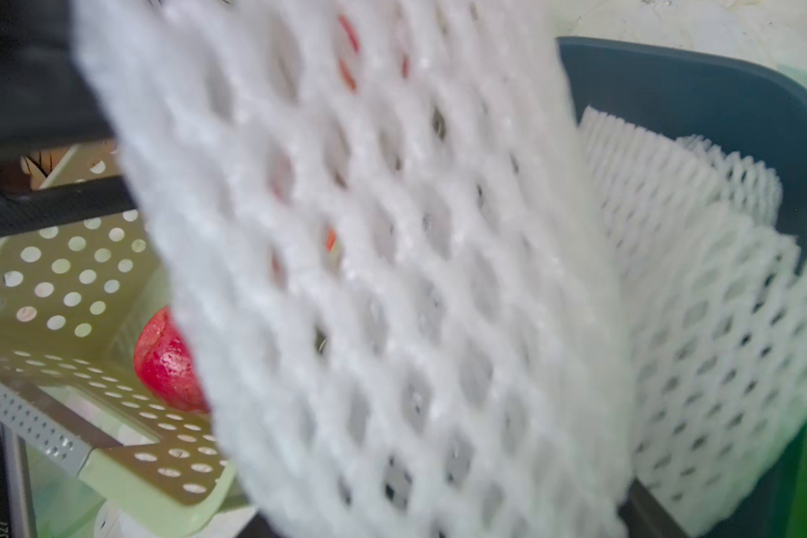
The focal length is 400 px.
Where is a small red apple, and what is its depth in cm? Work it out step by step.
Position in the image: (165, 368)
Edges: (145, 325), (186, 411)
Size in pixels = √((186 − 145)² + (411 − 325)²) = 95 px
Actual size ≈ 4.8 cm
Distance from the camera = focal length × actual size / size in pixels = 400 × 4.8 / 95 = 20.2 cm
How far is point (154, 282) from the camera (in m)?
0.29
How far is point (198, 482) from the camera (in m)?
0.16
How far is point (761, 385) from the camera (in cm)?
10.9
